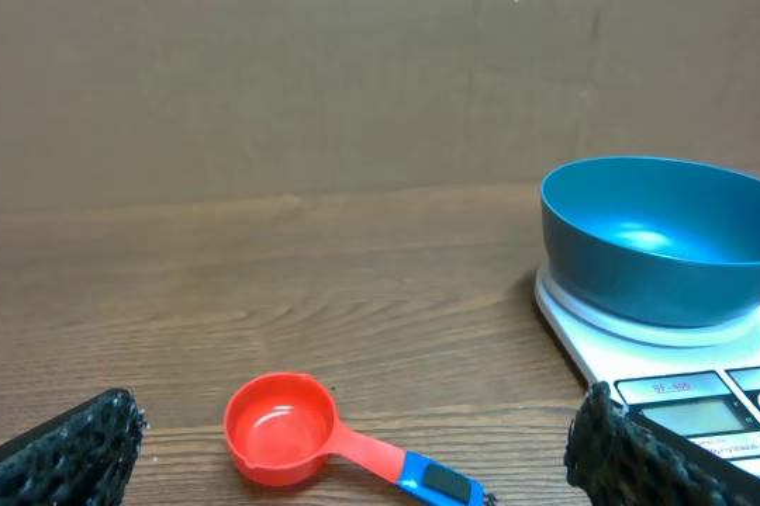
Where is the scoop near [285, 429] left-right relative to the gripper fingers, and how far? 4.8 cm left.
Before grasping the display near [697, 416], what lateral and vertical alignment move is needed? 19.4 cm right, 12.8 cm down.
hmm, the scale near [717, 380]... left of my hand or right? Right.
wrist camera vertical offset from the gripper's centerline to the scoop near [285, 429] 14.6 cm down.
Along the direction of approach, how far does the scoop near [285, 429] lie ahead of the tips? 13.1 cm.
What distance separates the display near [697, 416] from the camera? 26.2 cm.
